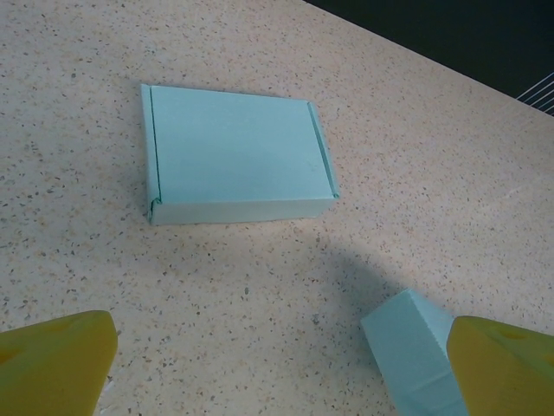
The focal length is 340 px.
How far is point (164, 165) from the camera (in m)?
0.24
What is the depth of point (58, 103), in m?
0.27
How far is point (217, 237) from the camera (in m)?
0.28
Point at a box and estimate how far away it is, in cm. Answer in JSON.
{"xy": [234, 158], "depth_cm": 26.4}
